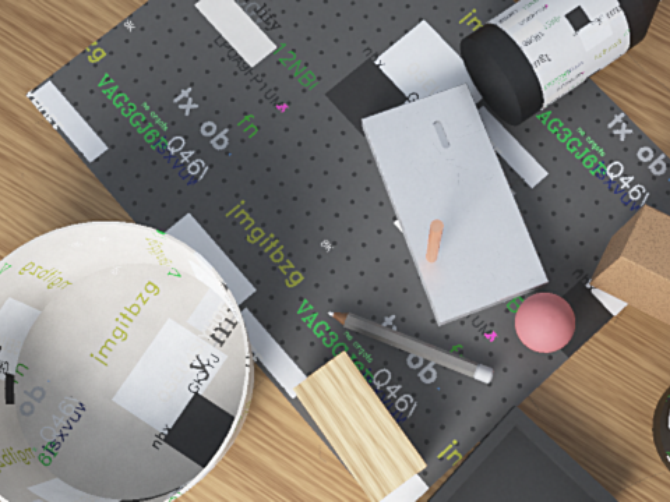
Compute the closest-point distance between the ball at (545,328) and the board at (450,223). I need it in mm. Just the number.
4
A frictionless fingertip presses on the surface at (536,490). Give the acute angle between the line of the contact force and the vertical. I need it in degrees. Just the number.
0
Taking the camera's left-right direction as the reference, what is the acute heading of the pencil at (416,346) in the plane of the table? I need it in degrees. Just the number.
22
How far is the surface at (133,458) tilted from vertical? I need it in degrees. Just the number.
90
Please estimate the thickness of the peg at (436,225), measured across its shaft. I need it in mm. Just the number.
6
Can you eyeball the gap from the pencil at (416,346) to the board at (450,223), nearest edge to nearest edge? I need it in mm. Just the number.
11
